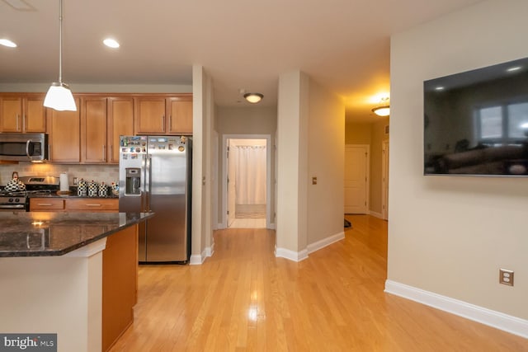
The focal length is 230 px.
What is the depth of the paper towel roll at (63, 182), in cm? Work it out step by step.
Endpoints: (64, 172), (64, 192)
Real size ≈ 30.5 cm
Size in the image = 192 - 172 = 20 px
Depth = focal length * real size / size in the image = 230 * 30.5 / 20 = 350.8 cm
